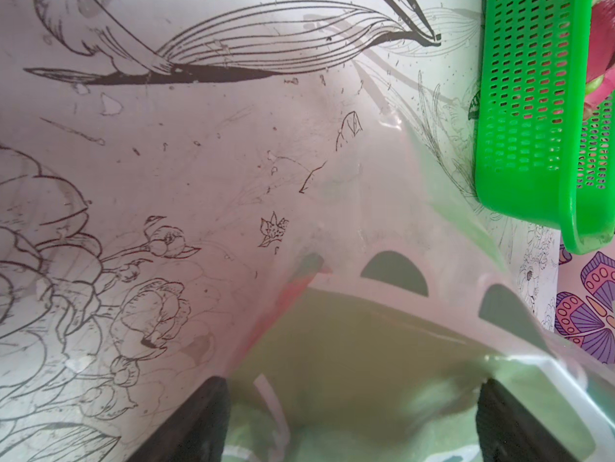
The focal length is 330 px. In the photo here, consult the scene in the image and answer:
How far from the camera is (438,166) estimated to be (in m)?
0.274

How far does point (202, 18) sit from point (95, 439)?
0.169 meters

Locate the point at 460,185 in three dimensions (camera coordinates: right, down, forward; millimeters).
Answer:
(151, -42, 302)

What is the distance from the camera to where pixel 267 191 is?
0.179m

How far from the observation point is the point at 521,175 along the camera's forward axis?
0.264 m

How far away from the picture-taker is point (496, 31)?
0.936 ft

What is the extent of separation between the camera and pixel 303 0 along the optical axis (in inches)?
7.09

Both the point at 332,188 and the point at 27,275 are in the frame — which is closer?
the point at 27,275

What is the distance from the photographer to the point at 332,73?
7.76 inches

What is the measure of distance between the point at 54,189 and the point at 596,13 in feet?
1.211

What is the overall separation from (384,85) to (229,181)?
13.3 cm

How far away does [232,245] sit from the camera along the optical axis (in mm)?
171

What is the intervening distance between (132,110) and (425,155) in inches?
8.16

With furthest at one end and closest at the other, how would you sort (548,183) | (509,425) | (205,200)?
(548,183), (205,200), (509,425)

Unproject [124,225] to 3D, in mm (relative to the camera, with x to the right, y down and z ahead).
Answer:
(-71, -3, 144)

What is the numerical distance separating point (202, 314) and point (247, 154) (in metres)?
0.075

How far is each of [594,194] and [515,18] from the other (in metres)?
0.257

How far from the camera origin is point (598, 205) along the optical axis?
37.2cm

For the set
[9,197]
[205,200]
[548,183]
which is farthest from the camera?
[548,183]

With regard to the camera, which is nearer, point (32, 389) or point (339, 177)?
point (32, 389)

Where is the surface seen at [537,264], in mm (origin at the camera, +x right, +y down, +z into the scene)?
(364, 50, 474)

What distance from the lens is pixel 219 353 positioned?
6.82 inches

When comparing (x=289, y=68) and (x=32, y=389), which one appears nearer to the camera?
(x=32, y=389)
